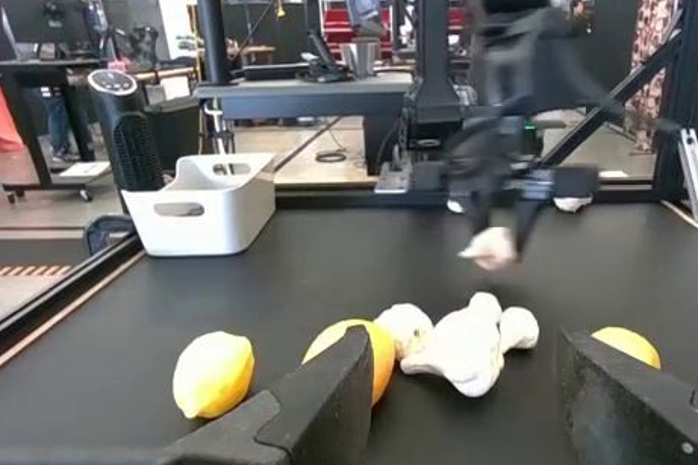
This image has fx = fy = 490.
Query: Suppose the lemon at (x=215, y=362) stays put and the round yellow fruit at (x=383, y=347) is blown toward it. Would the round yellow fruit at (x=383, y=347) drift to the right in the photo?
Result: no
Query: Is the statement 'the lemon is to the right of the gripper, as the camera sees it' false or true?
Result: false
